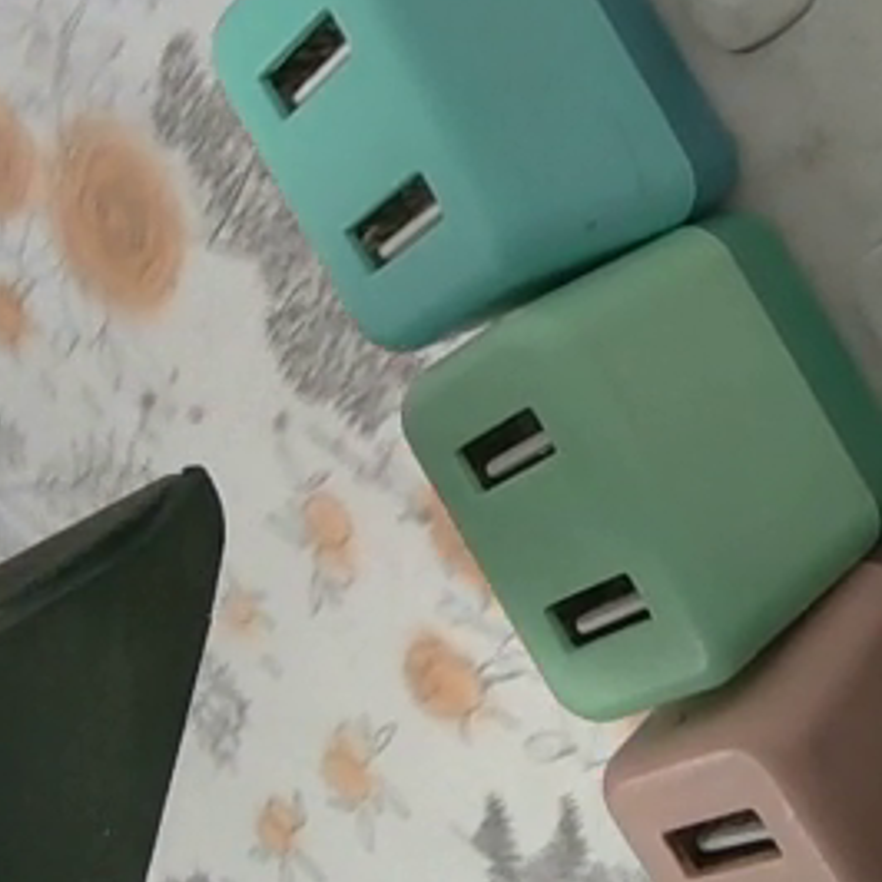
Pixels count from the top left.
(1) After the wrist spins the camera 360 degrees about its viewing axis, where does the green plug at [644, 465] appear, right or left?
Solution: right
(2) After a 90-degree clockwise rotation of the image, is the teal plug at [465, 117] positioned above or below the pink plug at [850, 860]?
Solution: above
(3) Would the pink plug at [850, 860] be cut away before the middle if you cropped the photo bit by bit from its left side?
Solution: no
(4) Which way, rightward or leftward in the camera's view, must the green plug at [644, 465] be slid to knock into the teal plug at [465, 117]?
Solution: leftward
